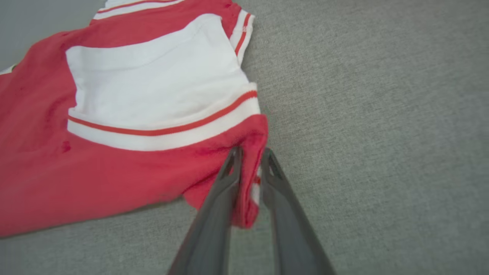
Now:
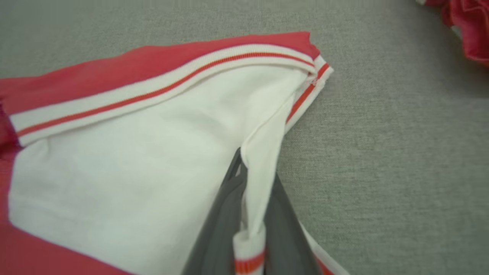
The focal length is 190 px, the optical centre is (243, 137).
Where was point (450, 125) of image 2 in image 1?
[325, 14]
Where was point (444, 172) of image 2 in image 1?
[319, 44]
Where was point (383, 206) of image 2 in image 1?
[276, 78]
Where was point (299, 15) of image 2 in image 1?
out of view
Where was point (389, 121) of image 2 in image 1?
[279, 26]
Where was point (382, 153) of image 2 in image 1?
[274, 47]
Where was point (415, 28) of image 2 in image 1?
out of view
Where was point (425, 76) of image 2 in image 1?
out of view
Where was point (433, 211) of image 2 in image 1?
[312, 70]
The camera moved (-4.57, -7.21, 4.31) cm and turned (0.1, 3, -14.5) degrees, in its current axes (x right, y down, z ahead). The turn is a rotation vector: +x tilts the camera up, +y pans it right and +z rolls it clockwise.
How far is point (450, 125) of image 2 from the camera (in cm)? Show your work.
In image 1: (325, 14)
Lens distortion: too large to triangulate
Depth ≈ 10.9 cm
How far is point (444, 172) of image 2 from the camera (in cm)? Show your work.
In image 1: (319, 44)
Lens distortion: too large to triangulate
Depth ≈ 9.9 cm
